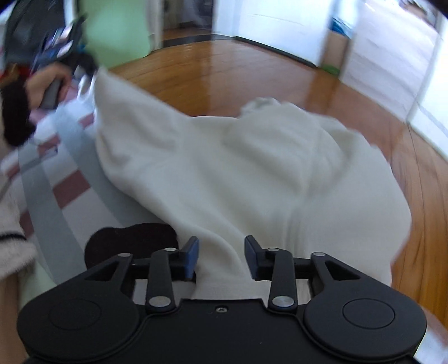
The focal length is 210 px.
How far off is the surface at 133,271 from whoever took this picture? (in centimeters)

about 8.2 centimeters

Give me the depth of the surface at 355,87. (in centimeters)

about 83.9 centimeters

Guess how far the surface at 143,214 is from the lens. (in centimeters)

about 31.3 centimeters

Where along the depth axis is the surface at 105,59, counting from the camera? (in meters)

about 0.724 meters

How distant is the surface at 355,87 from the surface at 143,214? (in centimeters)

about 116.3 centimeters

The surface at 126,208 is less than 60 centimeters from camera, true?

yes

